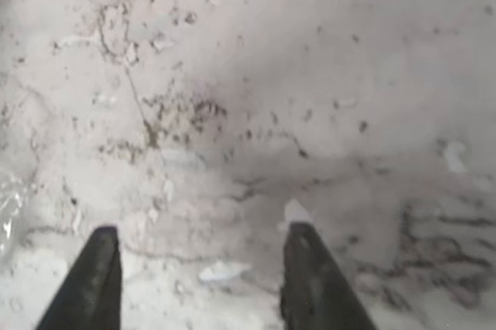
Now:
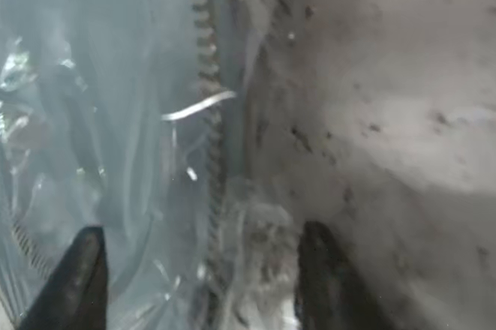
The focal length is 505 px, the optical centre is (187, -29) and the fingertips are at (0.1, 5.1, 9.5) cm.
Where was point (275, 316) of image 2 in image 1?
out of view
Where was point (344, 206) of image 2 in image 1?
[1, 119]
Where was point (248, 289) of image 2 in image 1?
out of view
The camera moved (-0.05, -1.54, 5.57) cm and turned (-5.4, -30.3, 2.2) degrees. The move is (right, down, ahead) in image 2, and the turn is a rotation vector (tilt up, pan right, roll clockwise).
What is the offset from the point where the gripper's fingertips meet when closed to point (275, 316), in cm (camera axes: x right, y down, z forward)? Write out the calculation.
Match in image 1: out of view, so can't triangulate
Depth by eye ≈ 11.0 cm
Right of the camera ≈ 1.9 cm
Down from the camera ≈ 7.0 cm
Offset = (right, down, depth) - fingertips = (1.9, 7.0, 11.0) - (0.1, 5.1, 9.5) = (1.8, 1.9, 1.5) cm
Would closing now pinch that exact spot? no
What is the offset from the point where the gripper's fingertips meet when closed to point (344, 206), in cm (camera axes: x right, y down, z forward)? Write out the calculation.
Match in image 1: (1, 119)
Lens distortion: small
Corrected for the turn = (1, 119) rotated by (5.4, 30.3, -2.2) degrees = (282, 64)
Disparity in y = 64 - 206 = -142 px
Pixels from centre = 64 - (-29) = 93 px
Depth = (focal length × move down - pixels from centre × move ahead) / disparity = (505 × (-1.54) - 93 × 5.57) / (-142) = (-777.7 - 518.01) / (-142) = -1295.71 / (-142) = 9.1 cm
Right of the camera ≈ 2.8 cm
Down from the camera ≈ 4.0 cm
Offset = (right, down, depth) - fingertips = (2.8, 4.0, 9.1) - (0.1, 5.1, 9.5) = (2.7, -1.1, -0.4) cm
Would closing now pinch that exact spot? maybe
